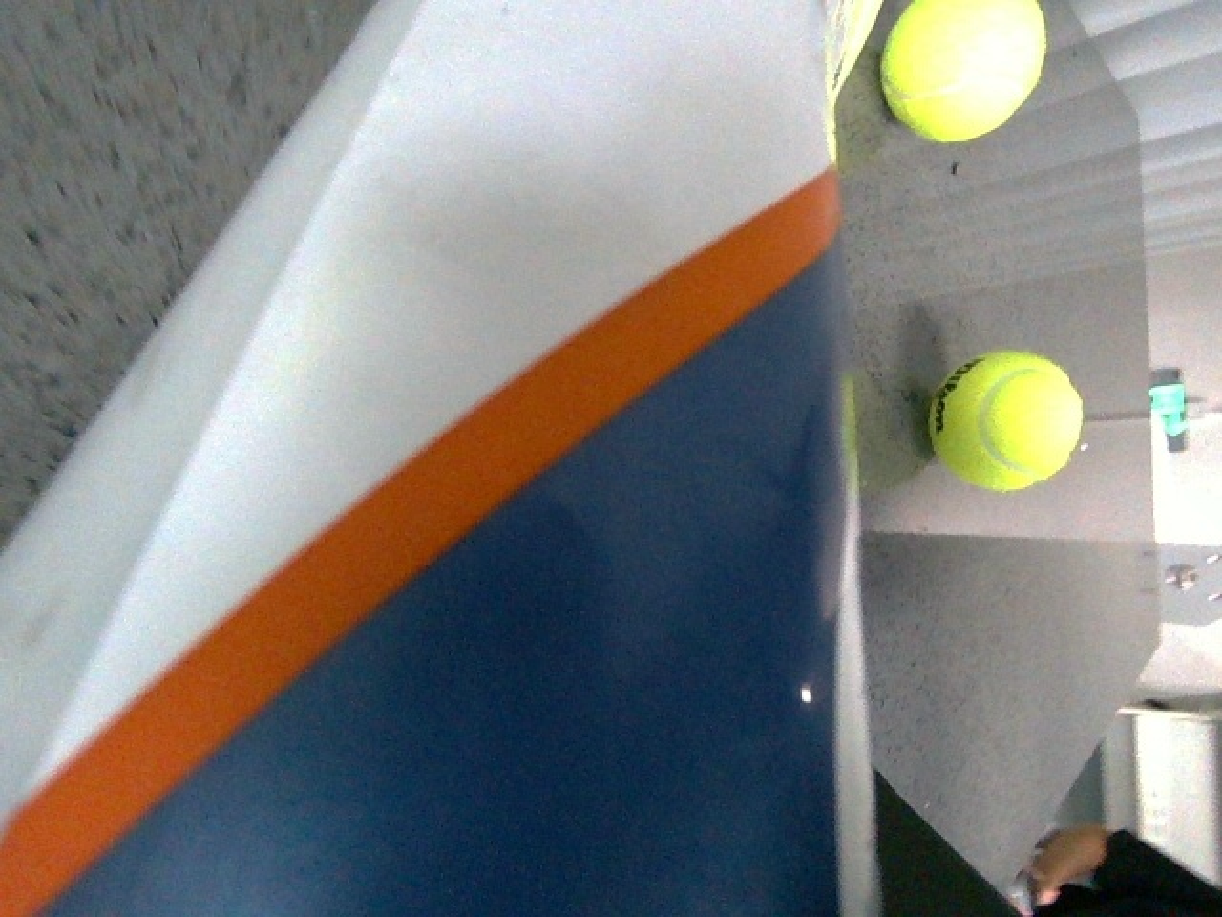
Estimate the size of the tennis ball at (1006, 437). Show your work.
Physical size ≈ 6.5 cm
Opposite edges: (1006, 352), (1006, 490)
Apparent size = 490 - 352 = 138 px
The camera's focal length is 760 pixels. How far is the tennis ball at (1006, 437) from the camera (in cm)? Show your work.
Depth = focal length · physical size / apparent size = 760 · 6.5 / 138 = 35.8 cm
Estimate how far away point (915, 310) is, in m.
0.38
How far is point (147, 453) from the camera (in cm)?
11.6
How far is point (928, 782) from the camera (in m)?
0.38
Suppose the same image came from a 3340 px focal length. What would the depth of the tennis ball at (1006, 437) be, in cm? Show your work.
Depth = focal length · physical size / apparent size = 3340 · 6.5 / 138 = 157.3 cm
